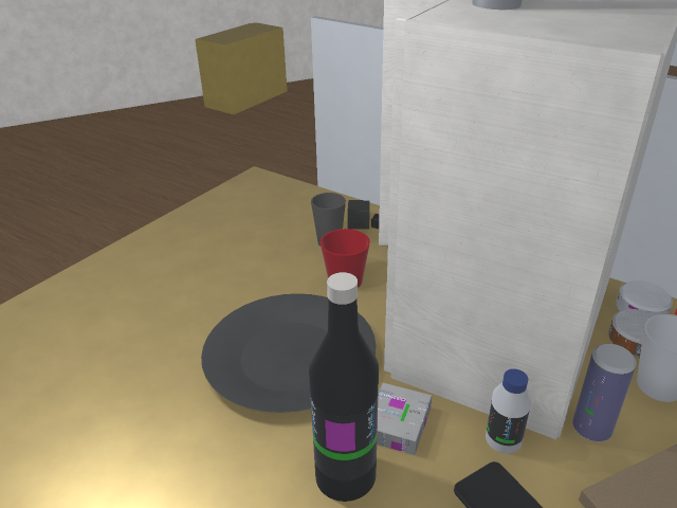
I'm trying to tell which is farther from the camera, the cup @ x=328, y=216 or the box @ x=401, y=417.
the cup
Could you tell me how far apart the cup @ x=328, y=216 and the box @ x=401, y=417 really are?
roughly 46.0 cm
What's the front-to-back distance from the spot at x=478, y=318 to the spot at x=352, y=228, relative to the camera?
roughly 49.3 cm
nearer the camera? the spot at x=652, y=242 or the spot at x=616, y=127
the spot at x=616, y=127
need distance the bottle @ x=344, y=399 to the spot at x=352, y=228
roughly 65.2 cm
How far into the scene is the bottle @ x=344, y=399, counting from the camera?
roughly 63.5 cm
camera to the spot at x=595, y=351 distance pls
roughly 74.5 cm
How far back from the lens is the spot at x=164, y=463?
roughly 78.9 cm
